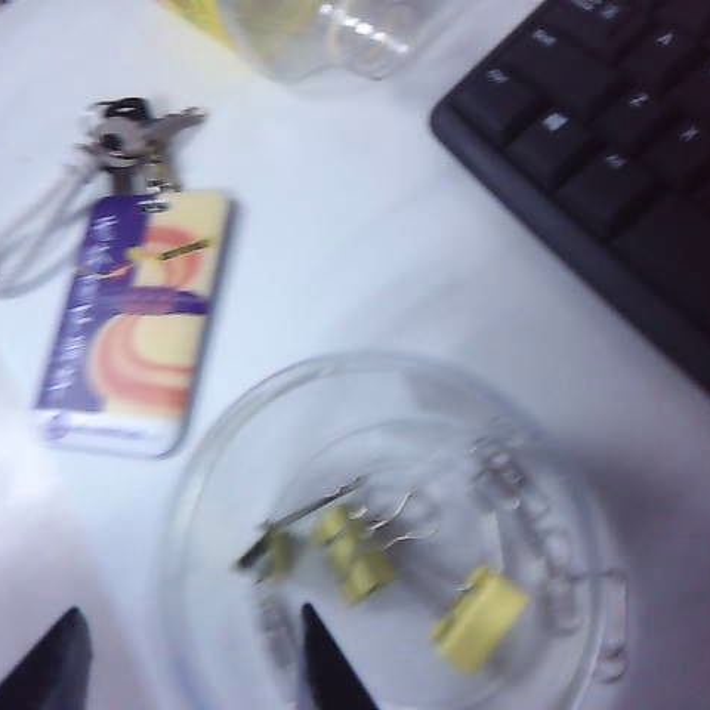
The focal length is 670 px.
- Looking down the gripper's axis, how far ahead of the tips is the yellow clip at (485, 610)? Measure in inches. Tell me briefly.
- Something like 2 inches.
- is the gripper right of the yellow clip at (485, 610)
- no
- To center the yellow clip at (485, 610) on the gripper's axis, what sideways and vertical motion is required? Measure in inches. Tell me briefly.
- You'd move 3 inches to the right and 3 inches down.
